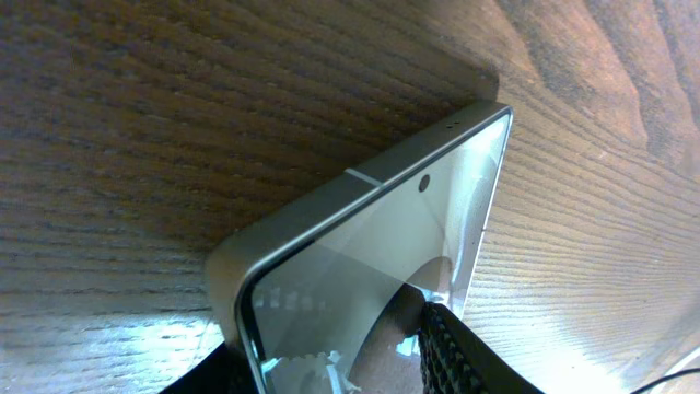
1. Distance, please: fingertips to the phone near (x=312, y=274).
Roughly 1.3 inches.
